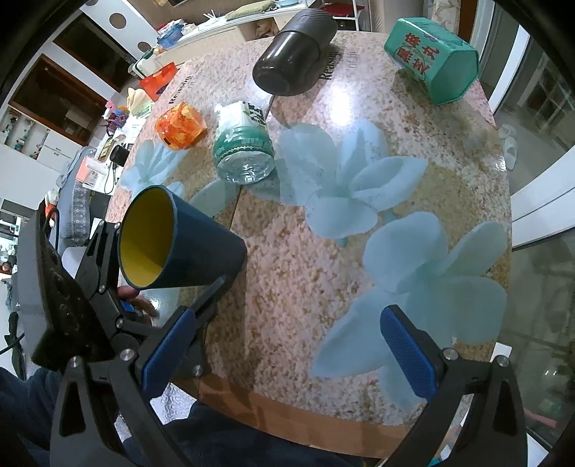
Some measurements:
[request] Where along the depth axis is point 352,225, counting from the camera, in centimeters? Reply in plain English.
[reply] The distance between the lens and point 352,225 is 20.8 cm.
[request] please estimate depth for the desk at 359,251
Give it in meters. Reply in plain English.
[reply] The distance from the camera to the desk at 359,251 is 0.202 m.
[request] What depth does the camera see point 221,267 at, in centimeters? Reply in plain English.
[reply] The estimated depth of point 221,267 from the camera is 18.8 cm.
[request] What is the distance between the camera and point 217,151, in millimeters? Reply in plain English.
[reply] Along the camera's viewing axis, point 217,151 is 195 mm out.
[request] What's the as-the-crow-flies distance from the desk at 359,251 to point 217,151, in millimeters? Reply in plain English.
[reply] Straight-line distance, the desk at 359,251 to point 217,151: 168 mm.
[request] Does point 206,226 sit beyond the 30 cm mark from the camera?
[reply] no
